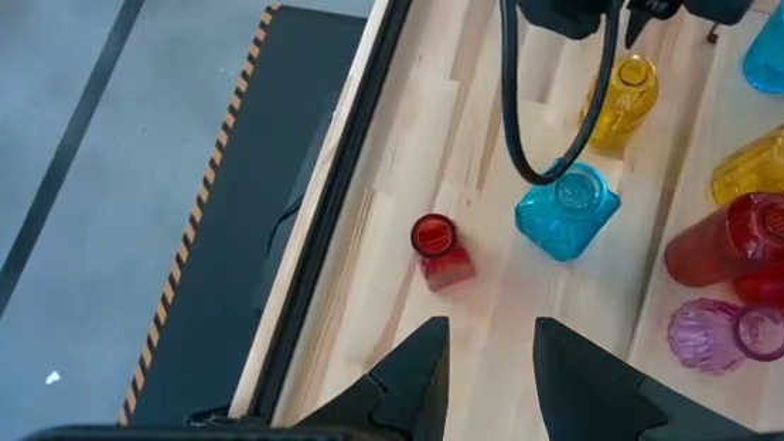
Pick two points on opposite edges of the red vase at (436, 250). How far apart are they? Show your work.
Physical size ≈ 3.3 cm
Opposite edges: (420, 257), (458, 242)
Apparent size = √((458 - 420)² + (257 - 242)²) = 41 px
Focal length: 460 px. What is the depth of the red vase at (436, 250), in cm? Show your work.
Distance from the camera = focal length · physical size / apparent size = 460 · 3.3 / 41 = 37.0 cm
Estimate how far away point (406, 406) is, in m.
0.064
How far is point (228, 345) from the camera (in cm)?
132.0
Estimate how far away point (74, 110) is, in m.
1.547
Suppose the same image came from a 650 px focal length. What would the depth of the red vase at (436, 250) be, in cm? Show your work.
Distance from the camera = focal length · physical size / apparent size = 650 · 3.3 / 41 = 52.3 cm
